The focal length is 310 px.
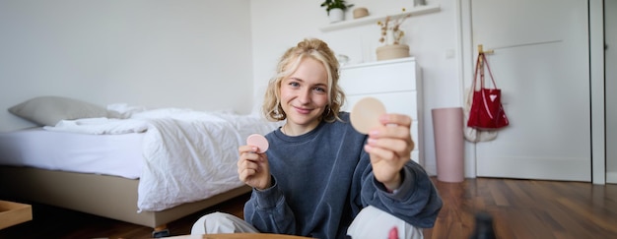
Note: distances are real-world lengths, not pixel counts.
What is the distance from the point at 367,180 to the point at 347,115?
26 cm

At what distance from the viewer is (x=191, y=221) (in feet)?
5.34

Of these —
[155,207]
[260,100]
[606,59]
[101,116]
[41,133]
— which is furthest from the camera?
[260,100]

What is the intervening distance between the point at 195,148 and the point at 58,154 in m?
0.69

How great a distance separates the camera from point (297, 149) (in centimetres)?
83

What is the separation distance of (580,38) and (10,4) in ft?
12.2

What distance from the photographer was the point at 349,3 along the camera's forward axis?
3.07m

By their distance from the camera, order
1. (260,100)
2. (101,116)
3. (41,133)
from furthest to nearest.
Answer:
(260,100)
(101,116)
(41,133)

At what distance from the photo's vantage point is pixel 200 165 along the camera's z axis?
4.66 feet

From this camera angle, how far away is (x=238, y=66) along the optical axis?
3488 mm

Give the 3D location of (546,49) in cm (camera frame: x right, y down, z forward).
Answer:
(183, -54, 235)

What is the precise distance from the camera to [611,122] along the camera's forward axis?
7.27ft

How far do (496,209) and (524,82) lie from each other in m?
1.26

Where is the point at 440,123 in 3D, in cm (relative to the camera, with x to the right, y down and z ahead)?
(105, 3, 243)

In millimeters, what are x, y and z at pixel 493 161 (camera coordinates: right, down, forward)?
(1533, 352, 2531)

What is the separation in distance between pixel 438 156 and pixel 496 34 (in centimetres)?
109

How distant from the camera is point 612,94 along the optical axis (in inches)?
86.5

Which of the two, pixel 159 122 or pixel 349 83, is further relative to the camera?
pixel 349 83

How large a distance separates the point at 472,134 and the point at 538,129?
48 cm

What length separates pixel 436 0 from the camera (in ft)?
8.73

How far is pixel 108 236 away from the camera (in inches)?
56.2

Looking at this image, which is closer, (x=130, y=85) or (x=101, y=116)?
(x=101, y=116)
